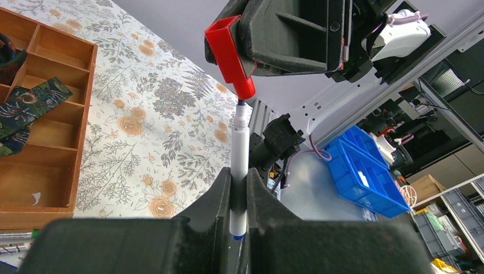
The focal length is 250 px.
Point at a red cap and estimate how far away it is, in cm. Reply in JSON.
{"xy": [217, 32], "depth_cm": 9.3}
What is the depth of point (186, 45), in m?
0.794
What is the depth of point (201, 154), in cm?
53.6
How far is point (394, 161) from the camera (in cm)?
140.9
